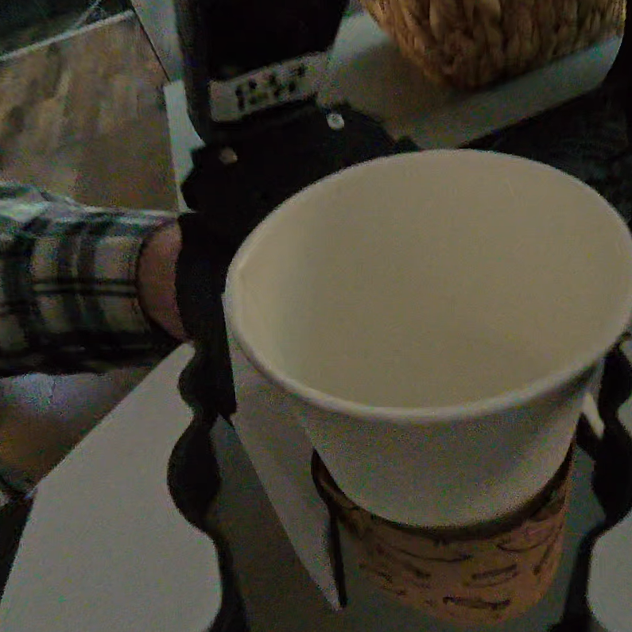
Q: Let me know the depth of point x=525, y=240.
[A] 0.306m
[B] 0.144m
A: B
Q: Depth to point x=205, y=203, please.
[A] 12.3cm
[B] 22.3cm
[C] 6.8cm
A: B
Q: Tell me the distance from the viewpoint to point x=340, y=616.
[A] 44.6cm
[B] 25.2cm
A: B
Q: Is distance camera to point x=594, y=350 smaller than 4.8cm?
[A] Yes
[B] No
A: B
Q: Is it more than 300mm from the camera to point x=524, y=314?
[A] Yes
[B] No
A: B
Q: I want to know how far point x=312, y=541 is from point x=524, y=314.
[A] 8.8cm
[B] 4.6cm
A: A
